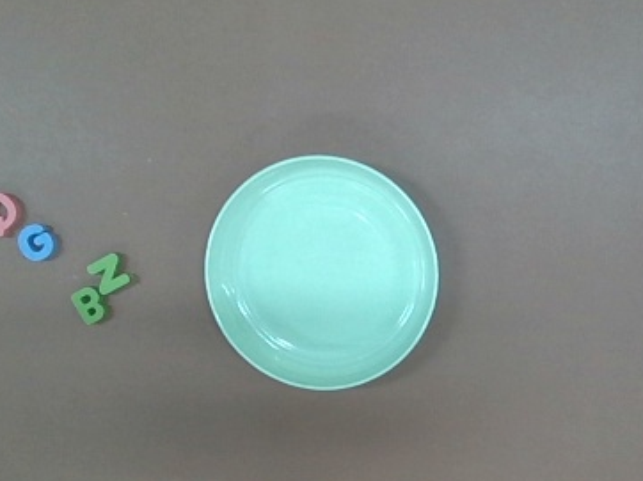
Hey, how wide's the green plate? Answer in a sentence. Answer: For the green plate, the width is 19.8 cm.
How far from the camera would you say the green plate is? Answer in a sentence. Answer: The depth of the green plate is 59.9 cm.
